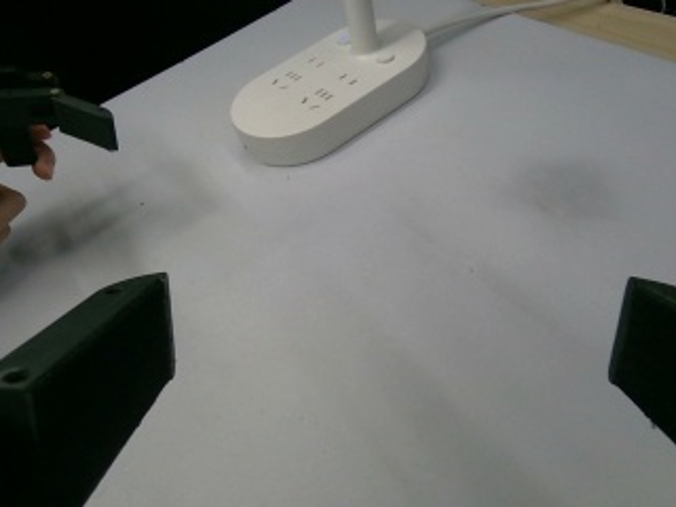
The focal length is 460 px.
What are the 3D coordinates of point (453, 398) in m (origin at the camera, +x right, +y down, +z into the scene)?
(0.057, 0.071, 0.225)

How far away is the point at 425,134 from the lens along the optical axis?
349 millimetres

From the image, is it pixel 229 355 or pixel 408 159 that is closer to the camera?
pixel 229 355

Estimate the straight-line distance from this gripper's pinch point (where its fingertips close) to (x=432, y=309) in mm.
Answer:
153

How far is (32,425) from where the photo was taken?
59 millimetres

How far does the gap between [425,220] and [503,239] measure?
0.050 metres

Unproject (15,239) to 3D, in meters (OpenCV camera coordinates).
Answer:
(-0.265, -0.011, 0.379)

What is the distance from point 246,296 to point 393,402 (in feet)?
0.380

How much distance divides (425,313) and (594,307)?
0.087 metres

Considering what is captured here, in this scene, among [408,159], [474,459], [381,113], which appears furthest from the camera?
[381,113]

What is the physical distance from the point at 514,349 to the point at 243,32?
1.504 ft

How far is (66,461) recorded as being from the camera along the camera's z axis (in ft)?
0.212

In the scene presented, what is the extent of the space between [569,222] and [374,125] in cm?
16.8

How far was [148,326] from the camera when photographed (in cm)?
8.5

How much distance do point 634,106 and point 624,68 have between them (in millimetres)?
48

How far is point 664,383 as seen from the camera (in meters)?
0.077

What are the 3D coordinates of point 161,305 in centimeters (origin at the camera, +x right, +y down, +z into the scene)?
(-3.4, 1.0, 8.9)

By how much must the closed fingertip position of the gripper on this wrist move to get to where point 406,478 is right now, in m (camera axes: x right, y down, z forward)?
(0.021, 0.096, 0.096)

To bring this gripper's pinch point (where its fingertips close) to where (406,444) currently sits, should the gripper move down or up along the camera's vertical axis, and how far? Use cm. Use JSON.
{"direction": "down", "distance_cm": 8.4}

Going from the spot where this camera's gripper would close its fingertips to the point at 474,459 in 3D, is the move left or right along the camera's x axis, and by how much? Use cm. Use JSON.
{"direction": "right", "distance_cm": 5.2}

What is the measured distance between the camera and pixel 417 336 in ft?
0.817

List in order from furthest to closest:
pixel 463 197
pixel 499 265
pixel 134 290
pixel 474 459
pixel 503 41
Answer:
pixel 503 41, pixel 463 197, pixel 499 265, pixel 474 459, pixel 134 290

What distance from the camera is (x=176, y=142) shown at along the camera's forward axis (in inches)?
16.28

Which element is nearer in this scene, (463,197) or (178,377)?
(178,377)

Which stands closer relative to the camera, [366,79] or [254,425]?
[254,425]

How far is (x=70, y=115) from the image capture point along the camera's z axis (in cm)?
28.0

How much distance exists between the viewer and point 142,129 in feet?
1.443
